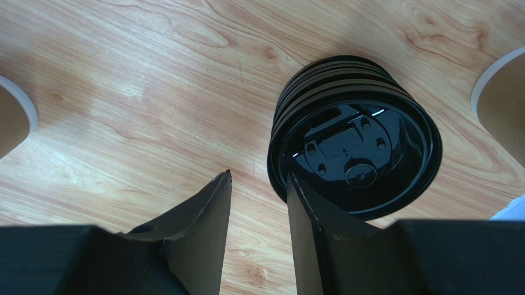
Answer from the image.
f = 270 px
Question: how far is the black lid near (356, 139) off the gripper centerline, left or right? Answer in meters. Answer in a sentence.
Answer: Laterally, the black lid near (356, 139) lies away from the gripper tips by 0.06 meters right.

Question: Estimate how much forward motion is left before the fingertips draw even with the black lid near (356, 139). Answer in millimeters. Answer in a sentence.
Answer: In the pointing direction, the distance still to close between the jaws and the black lid near (356, 139) is 16 millimeters.

